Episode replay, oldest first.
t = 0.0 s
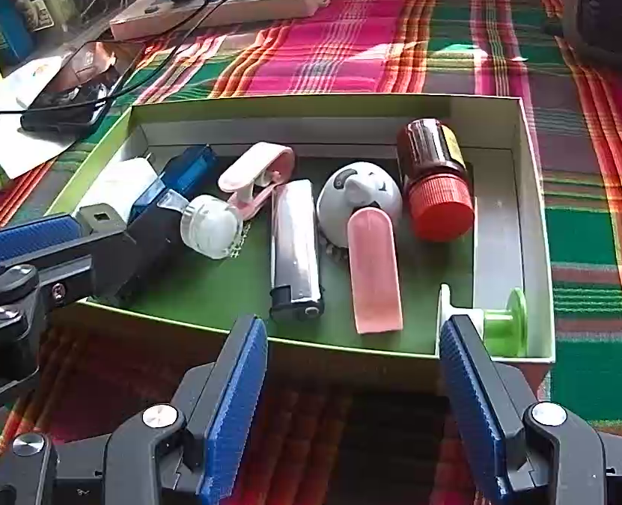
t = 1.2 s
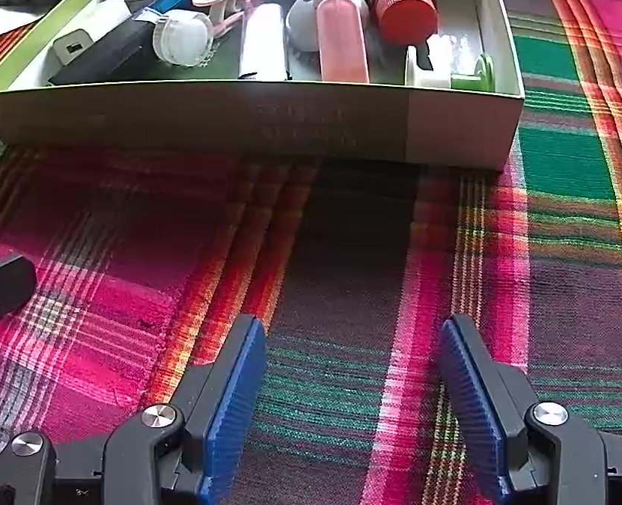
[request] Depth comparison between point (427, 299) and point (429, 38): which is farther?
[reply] point (429, 38)
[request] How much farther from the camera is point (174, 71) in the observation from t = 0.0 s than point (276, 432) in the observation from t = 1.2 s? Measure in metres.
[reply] 0.260 meters
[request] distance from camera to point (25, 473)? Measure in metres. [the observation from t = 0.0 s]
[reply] 0.062 meters
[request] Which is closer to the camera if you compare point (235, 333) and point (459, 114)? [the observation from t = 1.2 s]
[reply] point (235, 333)
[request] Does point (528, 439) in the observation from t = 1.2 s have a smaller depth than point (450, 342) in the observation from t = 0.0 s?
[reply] yep
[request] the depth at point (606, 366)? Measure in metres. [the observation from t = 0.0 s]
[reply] 0.152 meters
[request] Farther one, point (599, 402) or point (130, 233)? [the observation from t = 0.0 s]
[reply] point (130, 233)
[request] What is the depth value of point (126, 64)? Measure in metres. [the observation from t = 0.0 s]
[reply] 0.390 meters
